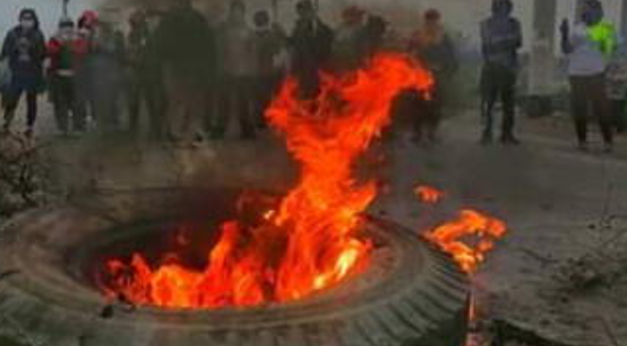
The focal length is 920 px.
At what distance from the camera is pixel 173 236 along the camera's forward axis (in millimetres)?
3776

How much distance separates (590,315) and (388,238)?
56.5 inches

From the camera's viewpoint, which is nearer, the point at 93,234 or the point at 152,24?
the point at 93,234

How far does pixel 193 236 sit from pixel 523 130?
8.75m

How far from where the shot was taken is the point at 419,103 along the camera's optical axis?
9610mm

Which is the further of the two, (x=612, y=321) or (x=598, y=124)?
(x=598, y=124)

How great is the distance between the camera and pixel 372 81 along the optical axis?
513 cm

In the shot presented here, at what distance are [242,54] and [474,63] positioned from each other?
453 centimetres

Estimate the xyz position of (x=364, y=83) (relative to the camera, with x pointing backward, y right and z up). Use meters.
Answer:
(-5.09, 0.27, 0.49)

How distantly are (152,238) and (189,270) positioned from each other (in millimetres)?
199

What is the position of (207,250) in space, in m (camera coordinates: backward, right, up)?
(-3.82, -0.44, -0.32)

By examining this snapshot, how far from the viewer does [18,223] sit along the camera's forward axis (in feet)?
11.6

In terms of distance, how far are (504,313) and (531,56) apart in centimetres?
975

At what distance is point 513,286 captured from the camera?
5020 mm

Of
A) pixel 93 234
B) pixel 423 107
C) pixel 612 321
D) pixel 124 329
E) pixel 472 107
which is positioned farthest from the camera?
pixel 472 107

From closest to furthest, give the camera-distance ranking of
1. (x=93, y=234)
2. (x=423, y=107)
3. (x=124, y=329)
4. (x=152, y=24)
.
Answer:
(x=124, y=329), (x=93, y=234), (x=152, y=24), (x=423, y=107)

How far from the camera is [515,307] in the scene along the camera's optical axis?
4.66 metres

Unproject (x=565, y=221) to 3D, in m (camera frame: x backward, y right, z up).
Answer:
(-6.66, 1.71, -0.32)

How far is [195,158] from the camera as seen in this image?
655 cm

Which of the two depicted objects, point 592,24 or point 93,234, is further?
point 592,24

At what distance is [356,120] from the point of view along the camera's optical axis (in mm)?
4519

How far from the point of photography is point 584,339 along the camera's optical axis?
4.22m

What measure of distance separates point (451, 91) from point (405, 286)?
762 centimetres
